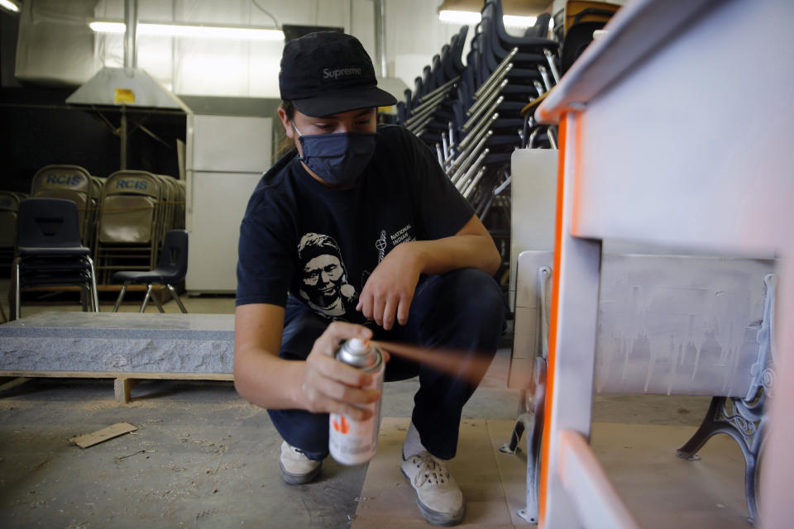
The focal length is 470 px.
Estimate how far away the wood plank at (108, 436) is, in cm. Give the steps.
Opposite edges: (73, 445), (134, 425)
Physical span ≈ 23.1 cm
Apparent span = √((134 − 73)² + (445 − 425)²) = 64 px
Distance = focal length × physical span ÷ apparent span = 470 × 23.1 ÷ 64 = 169.6 cm
